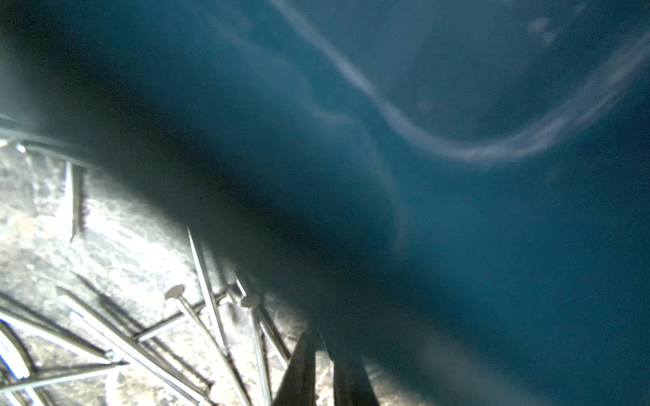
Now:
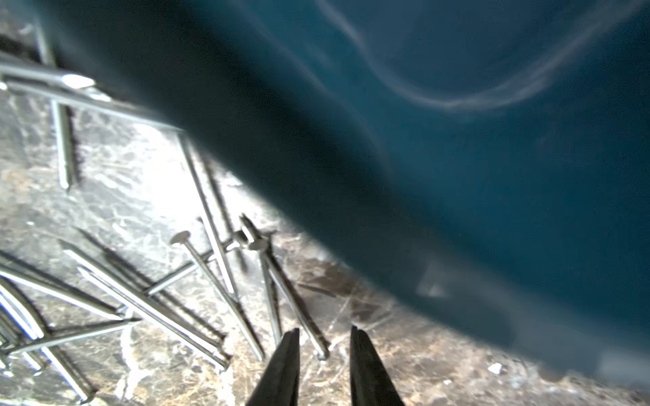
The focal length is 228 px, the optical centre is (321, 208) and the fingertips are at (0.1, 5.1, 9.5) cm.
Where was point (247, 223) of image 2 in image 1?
[241, 276]
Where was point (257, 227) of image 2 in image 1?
[251, 281]
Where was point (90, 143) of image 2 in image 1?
[97, 198]
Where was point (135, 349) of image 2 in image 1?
[121, 392]
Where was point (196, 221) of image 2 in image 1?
[191, 273]
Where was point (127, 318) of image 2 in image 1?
[115, 362]
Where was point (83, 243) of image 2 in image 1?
[79, 287]
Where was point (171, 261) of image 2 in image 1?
[164, 309]
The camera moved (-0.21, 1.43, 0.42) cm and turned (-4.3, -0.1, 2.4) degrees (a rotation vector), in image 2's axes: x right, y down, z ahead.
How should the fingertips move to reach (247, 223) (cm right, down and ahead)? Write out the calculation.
Same point in image 1: (241, 276)
Lens distortion: small, but non-square pixels can throw off triangulation
Estimated depth ≈ 8.6 cm
Right of the camera = (x - centre x) · depth / focal length = (247 - 321) · 8.6 / 228 = -2.8 cm
Down from the camera = (y - centre y) · depth / focal length = (223 - 208) · 8.6 / 228 = 0.6 cm
Offset = (right, down, depth) - fingertips = (-2.8, 0.6, 8.6) - (0.1, 5.1, 9.5) = (-2.9, -4.5, -0.9) cm
Would the fingertips close on that exact spot? no
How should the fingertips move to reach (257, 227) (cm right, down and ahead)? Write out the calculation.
Same point in image 1: (251, 281)
Lens distortion: small, but non-square pixels can throw off triangulation
Estimated depth ≈ 8.7 cm
Right of the camera = (x - centre x) · depth / focal length = (257 - 321) · 8.7 / 228 = -2.4 cm
Down from the camera = (y - centre y) · depth / focal length = (227 - 208) · 8.7 / 228 = 0.7 cm
Offset = (right, down, depth) - fingertips = (-2.4, 0.7, 8.7) - (0.1, 5.1, 9.5) = (-2.5, -4.4, -0.8) cm
Would the fingertips close on that exact spot? no
